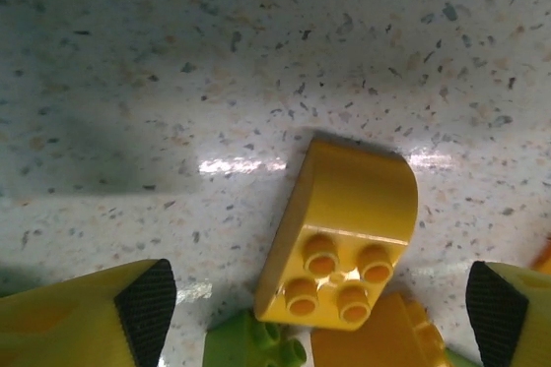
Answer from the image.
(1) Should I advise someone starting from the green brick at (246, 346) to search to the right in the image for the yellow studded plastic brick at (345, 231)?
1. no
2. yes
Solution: 2. yes
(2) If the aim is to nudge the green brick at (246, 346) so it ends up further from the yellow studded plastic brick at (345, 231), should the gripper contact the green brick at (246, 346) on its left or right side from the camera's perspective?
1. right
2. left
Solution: 1. right
